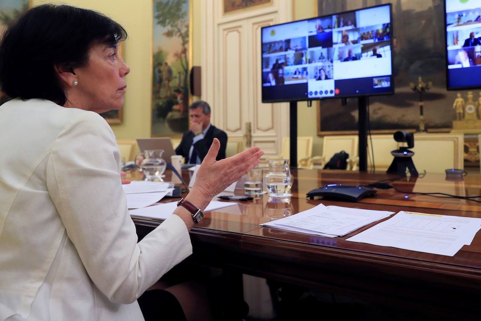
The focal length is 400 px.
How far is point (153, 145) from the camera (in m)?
3.123
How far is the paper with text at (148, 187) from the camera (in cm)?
169.4
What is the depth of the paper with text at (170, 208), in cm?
121.4
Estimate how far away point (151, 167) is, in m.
2.156
